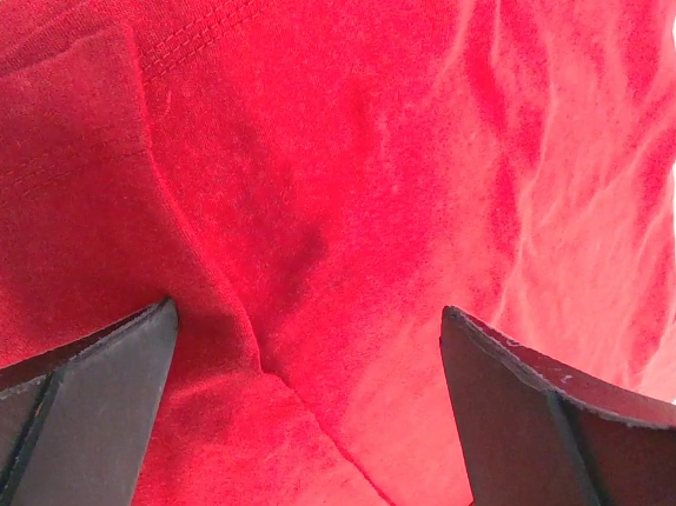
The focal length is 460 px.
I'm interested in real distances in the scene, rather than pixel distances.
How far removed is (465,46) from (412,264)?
9.1 cm

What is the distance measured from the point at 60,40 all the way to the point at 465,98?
0.142 m

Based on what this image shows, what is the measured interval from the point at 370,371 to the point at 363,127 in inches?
4.68

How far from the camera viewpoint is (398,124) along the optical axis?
0.572 feet

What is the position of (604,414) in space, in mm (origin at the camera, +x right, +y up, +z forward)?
(38, -23, 66)

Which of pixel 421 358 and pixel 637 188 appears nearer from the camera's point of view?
pixel 421 358

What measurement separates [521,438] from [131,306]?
11.7cm

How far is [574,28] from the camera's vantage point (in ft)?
0.672

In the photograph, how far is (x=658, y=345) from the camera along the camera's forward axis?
1.270ft

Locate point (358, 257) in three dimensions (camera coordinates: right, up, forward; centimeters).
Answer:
(0.8, -0.2, 19.0)

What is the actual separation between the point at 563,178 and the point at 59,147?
0.229 m

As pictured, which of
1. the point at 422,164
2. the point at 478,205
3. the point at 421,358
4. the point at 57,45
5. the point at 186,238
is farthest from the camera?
the point at 421,358

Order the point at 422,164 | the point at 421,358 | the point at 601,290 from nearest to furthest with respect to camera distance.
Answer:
the point at 422,164 < the point at 421,358 < the point at 601,290

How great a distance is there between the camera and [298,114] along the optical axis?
0.152 m

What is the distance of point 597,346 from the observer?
34.8cm

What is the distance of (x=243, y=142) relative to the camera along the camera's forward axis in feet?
0.480

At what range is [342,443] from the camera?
0.238m

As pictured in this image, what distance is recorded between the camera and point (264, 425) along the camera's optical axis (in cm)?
19.8

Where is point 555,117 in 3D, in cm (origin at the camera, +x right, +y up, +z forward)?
(10.3, 6.4, 22.0)

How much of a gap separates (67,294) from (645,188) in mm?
315

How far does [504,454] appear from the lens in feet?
0.314

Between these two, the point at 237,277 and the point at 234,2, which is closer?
the point at 234,2
